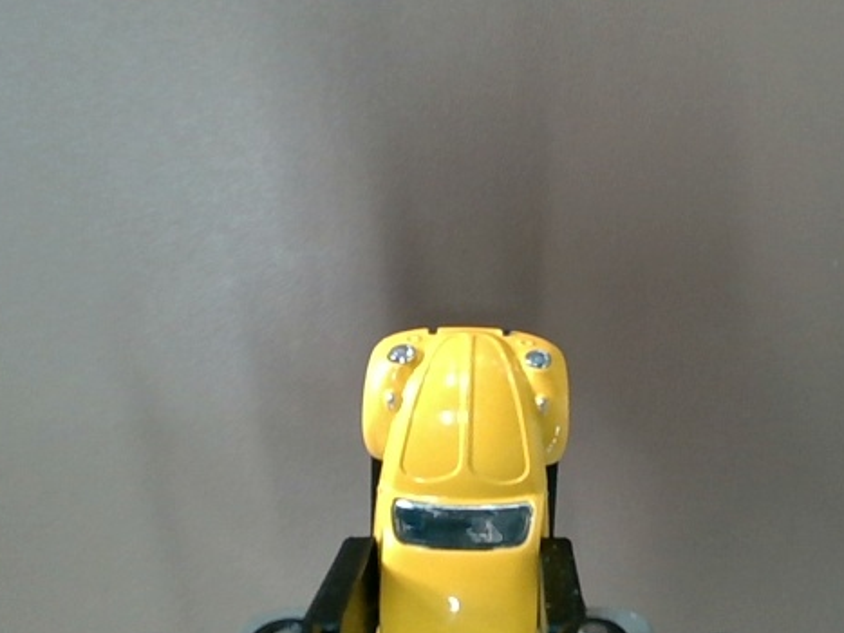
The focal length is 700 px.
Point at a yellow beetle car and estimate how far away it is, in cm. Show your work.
Location: (467, 406)
Endpoints: (375, 531), (548, 531)
Apparent span = 548 - 375 = 173 px
Actual span: about 3.7 cm
Distance = focal length * actual span / apparent span = 700 * 3.7 / 173 = 15.0 cm
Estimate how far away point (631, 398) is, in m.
0.220
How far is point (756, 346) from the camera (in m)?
0.223
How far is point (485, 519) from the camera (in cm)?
14.3
